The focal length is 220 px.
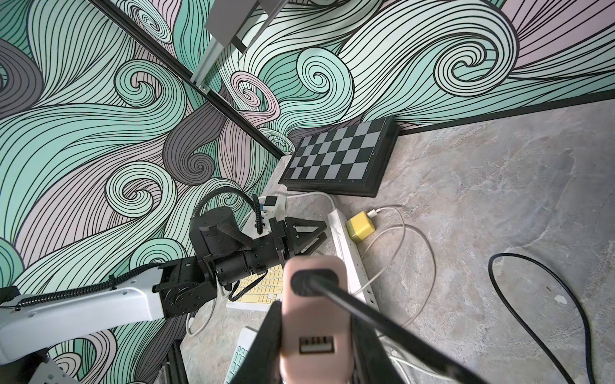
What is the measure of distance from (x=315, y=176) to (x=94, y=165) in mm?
621

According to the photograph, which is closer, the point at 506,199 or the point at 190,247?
the point at 506,199

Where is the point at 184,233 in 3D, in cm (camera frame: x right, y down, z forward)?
(-45.0, 14.3, 75.1)

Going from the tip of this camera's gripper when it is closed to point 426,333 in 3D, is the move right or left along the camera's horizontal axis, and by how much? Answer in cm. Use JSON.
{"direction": "right", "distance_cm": 14.6}

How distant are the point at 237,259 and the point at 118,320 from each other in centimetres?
17.9

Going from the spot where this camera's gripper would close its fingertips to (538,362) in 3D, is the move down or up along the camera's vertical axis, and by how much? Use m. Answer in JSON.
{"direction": "down", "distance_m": 0.107}

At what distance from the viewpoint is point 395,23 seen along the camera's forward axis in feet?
1.165

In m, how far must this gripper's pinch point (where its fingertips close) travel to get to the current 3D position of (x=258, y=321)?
0.494

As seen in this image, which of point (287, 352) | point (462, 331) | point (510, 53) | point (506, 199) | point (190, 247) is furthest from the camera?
point (190, 247)

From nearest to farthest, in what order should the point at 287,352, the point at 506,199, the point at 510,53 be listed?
the point at 287,352
the point at 506,199
the point at 510,53

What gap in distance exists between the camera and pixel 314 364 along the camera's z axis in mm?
72

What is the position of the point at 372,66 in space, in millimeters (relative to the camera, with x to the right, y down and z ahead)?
(119, -230, 433)

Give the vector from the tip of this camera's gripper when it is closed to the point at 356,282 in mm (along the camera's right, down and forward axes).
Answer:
(68, 86, 245)

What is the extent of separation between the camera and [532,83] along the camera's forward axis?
33.9cm

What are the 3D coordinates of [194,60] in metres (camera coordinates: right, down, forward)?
(-0.363, -0.370, 0.659)

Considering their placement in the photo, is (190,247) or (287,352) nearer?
(287,352)

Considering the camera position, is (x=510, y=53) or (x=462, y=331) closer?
(x=462, y=331)

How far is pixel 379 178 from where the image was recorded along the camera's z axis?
0.461 meters

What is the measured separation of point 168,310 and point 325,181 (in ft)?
1.244

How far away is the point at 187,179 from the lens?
0.747 m

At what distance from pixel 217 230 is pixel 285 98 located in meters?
0.425

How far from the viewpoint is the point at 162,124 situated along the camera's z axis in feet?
2.286

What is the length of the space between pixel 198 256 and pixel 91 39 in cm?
67.6

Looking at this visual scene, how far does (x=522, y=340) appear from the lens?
0.223 m

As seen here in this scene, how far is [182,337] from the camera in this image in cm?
74.7

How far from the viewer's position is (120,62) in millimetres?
626

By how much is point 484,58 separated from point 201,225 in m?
0.517
